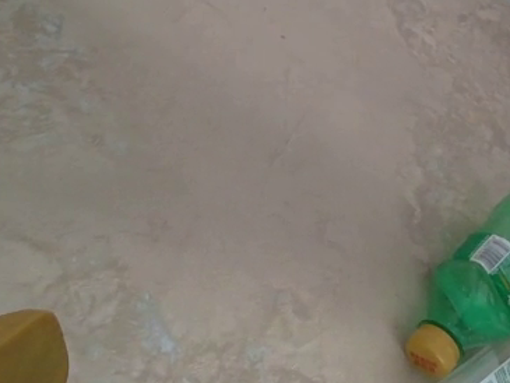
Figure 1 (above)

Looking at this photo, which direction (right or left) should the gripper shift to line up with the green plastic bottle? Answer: right
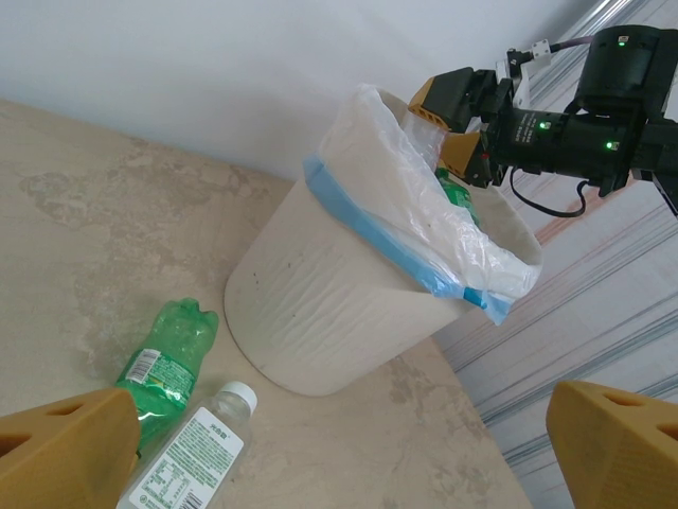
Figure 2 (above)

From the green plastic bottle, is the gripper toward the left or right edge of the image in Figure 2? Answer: right
